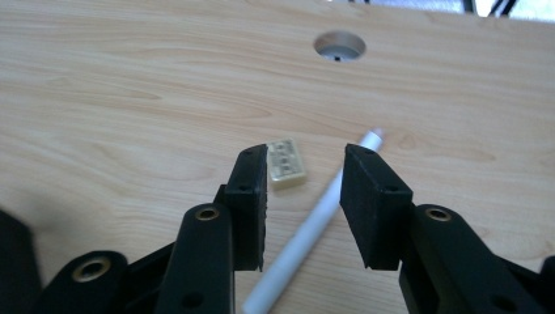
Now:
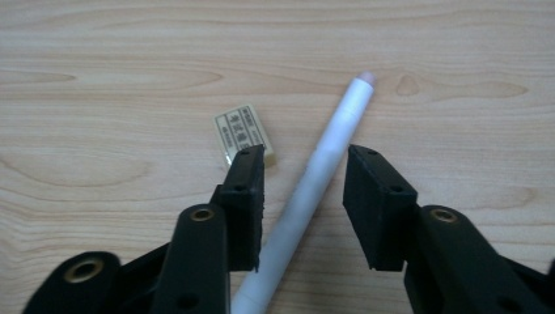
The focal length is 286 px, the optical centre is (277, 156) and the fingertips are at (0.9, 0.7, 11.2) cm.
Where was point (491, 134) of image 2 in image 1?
[464, 186]
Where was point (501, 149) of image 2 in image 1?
[469, 198]
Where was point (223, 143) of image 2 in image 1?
[270, 163]
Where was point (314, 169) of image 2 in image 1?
[333, 189]
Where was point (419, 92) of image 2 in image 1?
[415, 148]
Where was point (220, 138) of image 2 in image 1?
[268, 159]
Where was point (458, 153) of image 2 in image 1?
[437, 196]
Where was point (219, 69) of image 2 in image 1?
[268, 108]
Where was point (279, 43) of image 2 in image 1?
[316, 96]
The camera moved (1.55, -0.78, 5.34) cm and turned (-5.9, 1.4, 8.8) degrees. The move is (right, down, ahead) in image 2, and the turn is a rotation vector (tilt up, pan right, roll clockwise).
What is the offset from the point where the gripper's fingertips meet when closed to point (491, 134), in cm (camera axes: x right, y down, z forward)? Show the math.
In image 1: (464, 186)
Lens distortion: small
With the camera's turn undone = (464, 186) rotated by (5.9, -1.4, -8.8) degrees = (454, 128)
Parallax in x = 454 − 491 = -37 px
Pixels from centre = 454 − 277 = 177 px
Depth = (focal length × move right − pixels from centre × move ahead) / parallax = (286 × 1.55 − 177 × 5.34) / (-37) = (443.3 − 945.18) / (-37) = -501.88 / (-37) = 13.6 cm
Right of the camera = (x − centre x) × depth / focal length = (491 − 277) × 13.6 / 286 = 10.2 cm
Down from the camera = (y − centre y) × depth / focal length = (134 − 156) × 13.6 / 286 = -1.0 cm
Offset = (right, down, depth) − fingertips = (10.2, -1.0, 13.6) − (0.9, 0.7, 11.2) = (9.3, -1.7, 2.4) cm
Between the fingers? no
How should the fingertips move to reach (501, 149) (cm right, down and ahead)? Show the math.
In image 1: (469, 198)
Lens distortion: small
With the camera's turn undone = (469, 198) rotated by (5.9, -1.4, -8.8) degrees = (460, 139)
Parallax in x = 460 − 501 = -41 px
Pixels from centre = 460 − 277 = 183 px
Depth = (focal length × move right − pixels from centre × move ahead) / parallax = (286 × 1.55 − 183 × 5.34) / (-41) = (443.3 − 977.22) / (-41) = -533.92 / (-41) = 13.0 cm
Right of the camera ≈ 10.4 cm
Down from the camera ≈ -0.3 cm
Offset = (right, down, depth) − fingertips = (10.4, -0.3, 13.0) − (0.9, 0.7, 11.2) = (9.5, -1.0, 1.8) cm
Between the fingers? no
